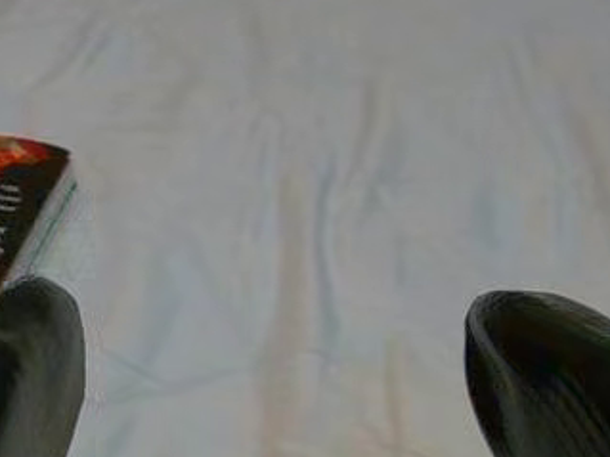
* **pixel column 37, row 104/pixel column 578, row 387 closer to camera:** pixel column 578, row 387
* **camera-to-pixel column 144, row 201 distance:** 37 cm
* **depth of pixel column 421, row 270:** 36 cm
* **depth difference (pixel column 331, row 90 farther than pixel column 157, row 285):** 17 cm
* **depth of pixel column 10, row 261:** 30 cm
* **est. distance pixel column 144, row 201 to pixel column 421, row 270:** 13 cm
